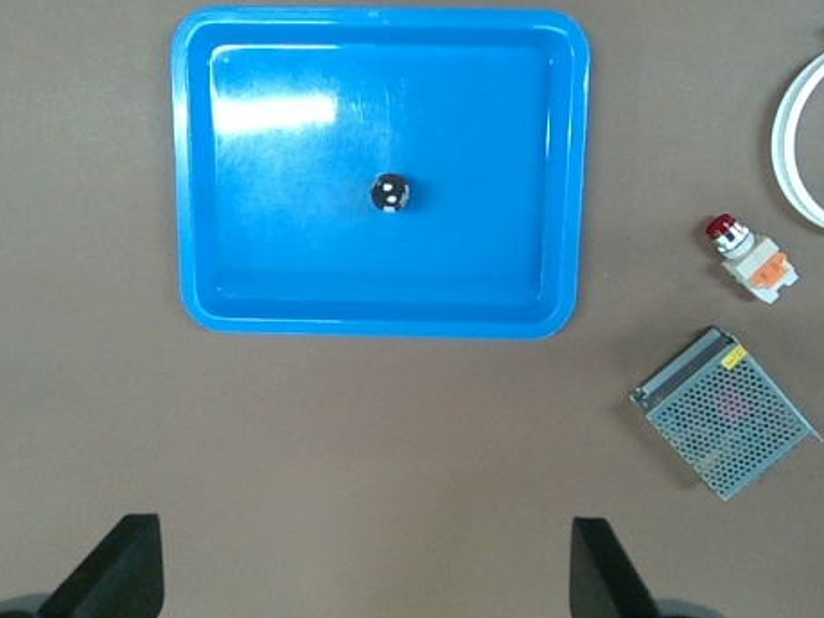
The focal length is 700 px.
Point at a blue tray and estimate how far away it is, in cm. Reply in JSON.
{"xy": [302, 105], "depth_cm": 58.5}
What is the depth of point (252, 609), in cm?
67.3
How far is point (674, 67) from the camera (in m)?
0.574
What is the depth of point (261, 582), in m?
0.668
